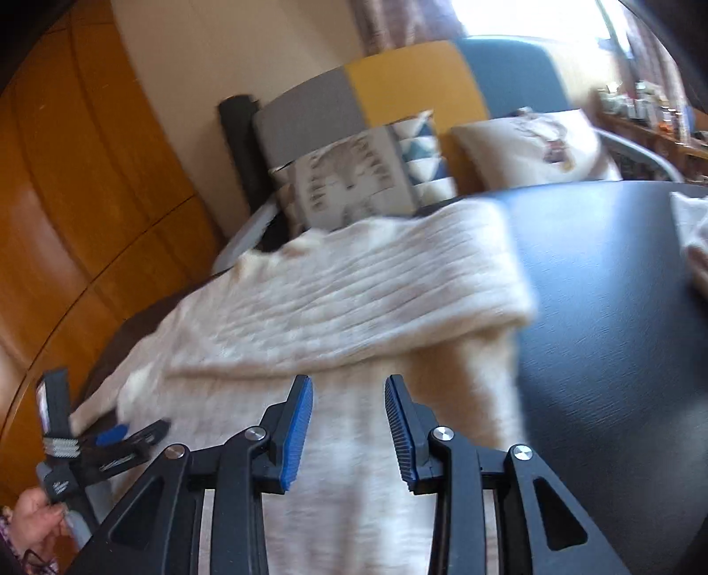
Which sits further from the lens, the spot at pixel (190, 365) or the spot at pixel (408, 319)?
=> The spot at pixel (190, 365)
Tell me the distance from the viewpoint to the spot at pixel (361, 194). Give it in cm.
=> 69.3cm
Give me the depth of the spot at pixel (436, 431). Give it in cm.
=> 7.5cm
